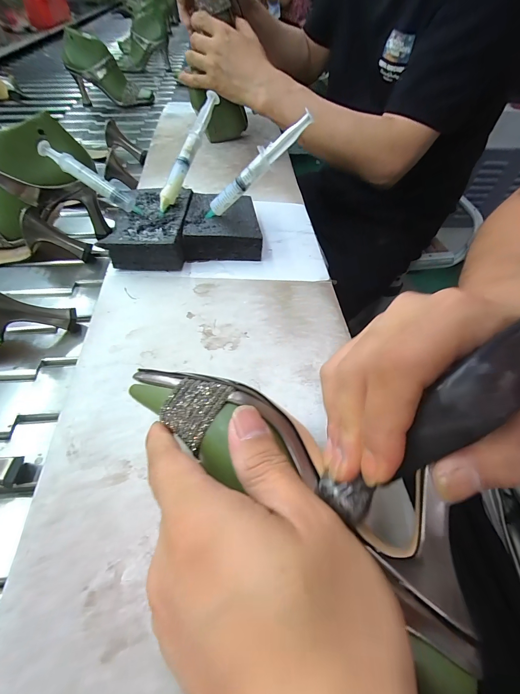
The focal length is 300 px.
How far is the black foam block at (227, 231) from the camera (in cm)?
36.6
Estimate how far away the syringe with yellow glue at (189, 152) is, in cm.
35.0
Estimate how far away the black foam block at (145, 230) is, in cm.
35.8
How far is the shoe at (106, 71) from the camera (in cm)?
81.3
